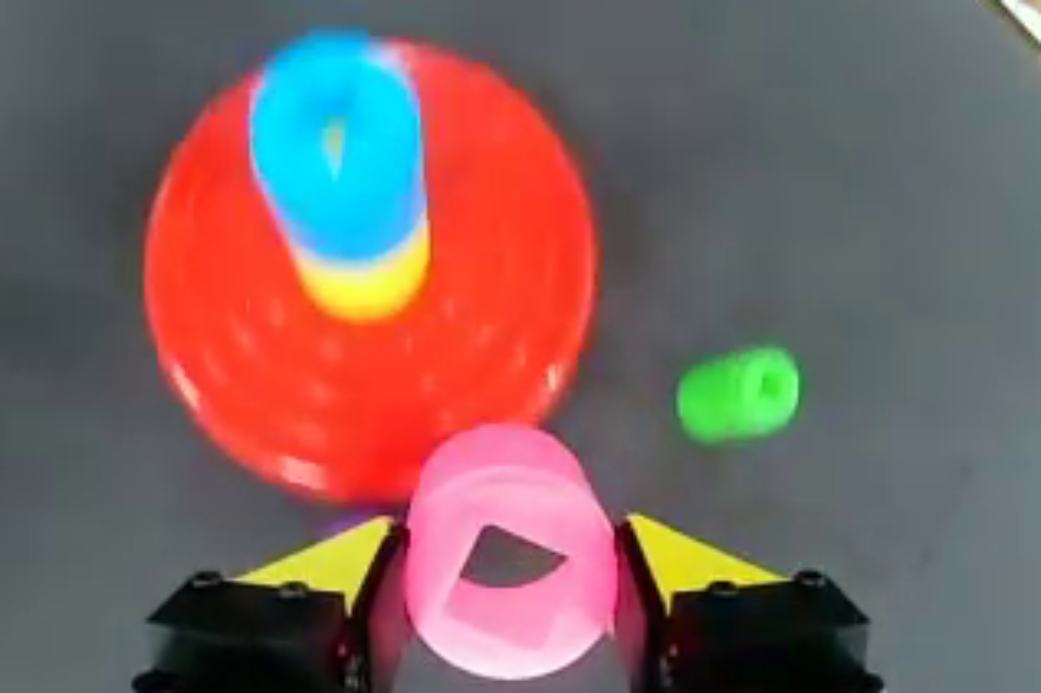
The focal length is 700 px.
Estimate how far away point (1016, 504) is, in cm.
28.4
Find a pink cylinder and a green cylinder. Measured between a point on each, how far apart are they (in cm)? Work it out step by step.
Pink cylinder: at (487, 635), depth ≈ 9.1 cm
Green cylinder: at (733, 395), depth ≈ 22.6 cm
Difference across the image ≈ 7.4 cm
Depth difference = 22.6 − 9.1 = 13.5 cm
Total distance = √(difference across the image² + depth difference²) = √(7.4² + 13.5²) = 15.4 cm
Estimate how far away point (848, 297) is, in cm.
29.3
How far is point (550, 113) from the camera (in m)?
0.289
